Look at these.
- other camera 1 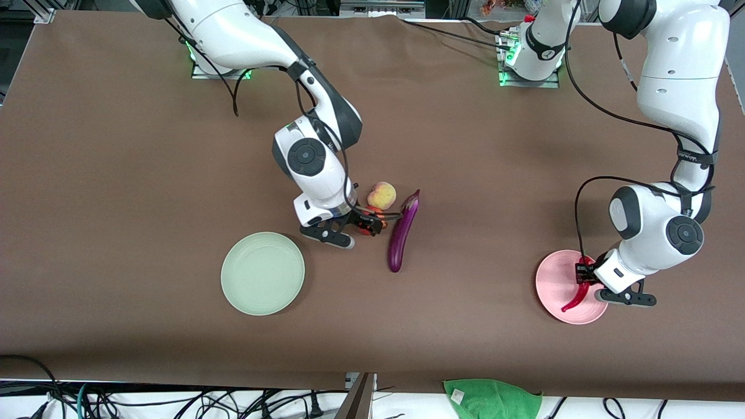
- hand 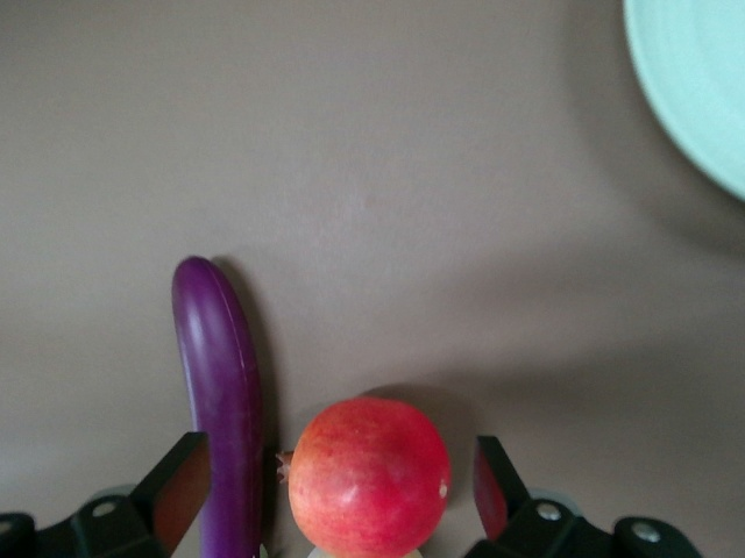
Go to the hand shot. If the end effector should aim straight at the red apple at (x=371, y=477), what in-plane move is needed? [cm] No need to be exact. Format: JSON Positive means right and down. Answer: {"right_cm": 1, "down_cm": 3}
